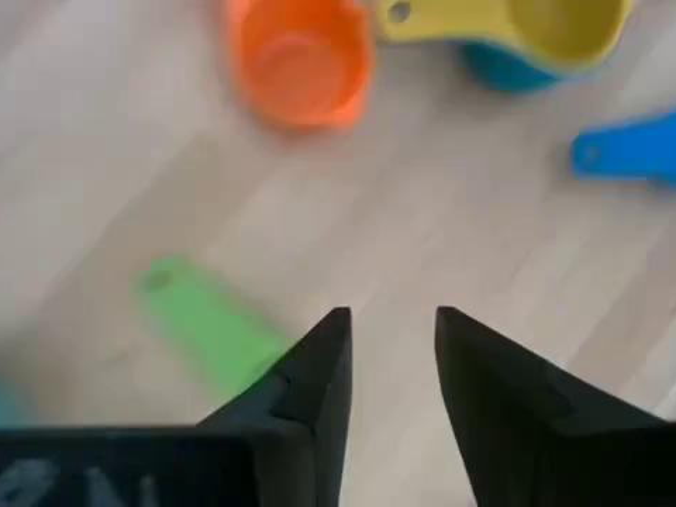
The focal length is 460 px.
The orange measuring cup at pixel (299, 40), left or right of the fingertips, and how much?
left 4.2 centimetres

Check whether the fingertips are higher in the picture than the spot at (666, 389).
yes

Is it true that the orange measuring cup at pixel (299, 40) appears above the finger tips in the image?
yes

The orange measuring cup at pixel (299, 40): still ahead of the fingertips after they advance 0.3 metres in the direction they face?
no

